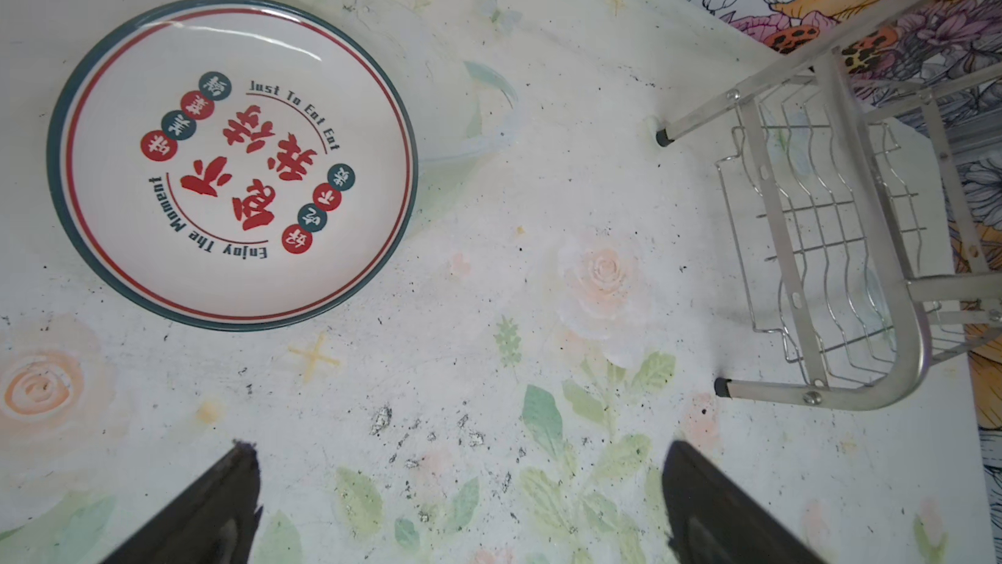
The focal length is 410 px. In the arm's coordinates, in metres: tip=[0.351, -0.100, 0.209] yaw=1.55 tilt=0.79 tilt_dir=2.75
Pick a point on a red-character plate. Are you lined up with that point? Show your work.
Red-character plate: pixel (228, 117)
Going straight down, the gripper lands at: (359, 394)
Offset right in the image ≈ -0.094 m
Offset up in the image ≈ 0.165 m
Image right, in the arm's axes = (cos(yaw), sin(yaw)) = (cos(1.55), sin(1.55)) = (0.021, 1.000)
Image up, in the arm's axes = (-sin(yaw), cos(yaw)) = (-1.000, 0.021)
Move = offset right * image right + offset up * image up = -0.094 * (0.021, 1.000) + 0.165 * (-1.000, 0.021) = (-0.167, -0.091) m
New position = tip + move = (0.351, -0.100) + (-0.167, -0.091) = (0.184, -0.191) m
Distance to move = sqrt((-0.167)^2 + (-0.091)^2) = 0.190 m
Lined up (within 0.02 m)? 0.190 >= 0.02, so no
